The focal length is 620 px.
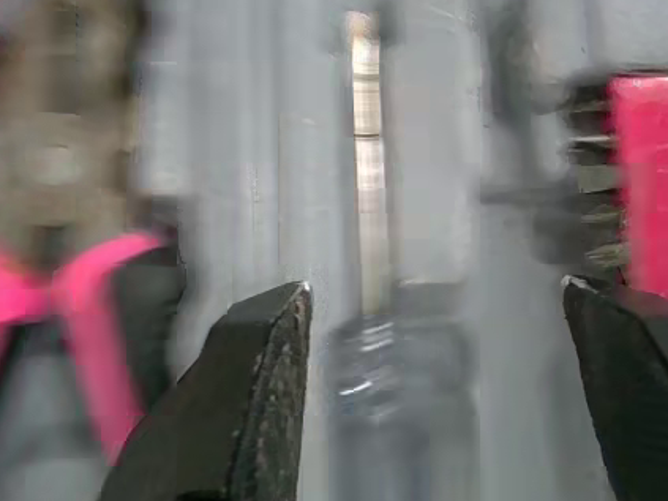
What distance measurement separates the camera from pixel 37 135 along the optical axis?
0.361 ft

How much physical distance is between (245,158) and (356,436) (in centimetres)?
5.2

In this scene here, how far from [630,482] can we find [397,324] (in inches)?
1.77

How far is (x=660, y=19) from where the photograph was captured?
115 mm

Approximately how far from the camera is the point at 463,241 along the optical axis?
0.112 m

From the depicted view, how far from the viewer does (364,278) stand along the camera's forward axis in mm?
110

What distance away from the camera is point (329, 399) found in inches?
4.14

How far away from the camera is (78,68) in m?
0.115

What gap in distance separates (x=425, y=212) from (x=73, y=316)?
62mm

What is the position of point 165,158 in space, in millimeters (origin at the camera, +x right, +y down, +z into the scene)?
(-29, -16, 111)

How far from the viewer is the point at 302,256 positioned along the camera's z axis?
0.108 meters

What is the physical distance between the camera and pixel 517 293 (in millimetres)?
113

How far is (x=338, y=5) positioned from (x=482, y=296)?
0.062 m

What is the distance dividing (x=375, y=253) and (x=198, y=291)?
1.22 inches

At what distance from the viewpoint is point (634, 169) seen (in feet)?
0.361

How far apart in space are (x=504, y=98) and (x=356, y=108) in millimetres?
30

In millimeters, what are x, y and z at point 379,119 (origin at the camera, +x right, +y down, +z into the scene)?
(9, -25, 115)

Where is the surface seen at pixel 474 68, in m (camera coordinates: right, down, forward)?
(0.027, -0.035, 0.116)
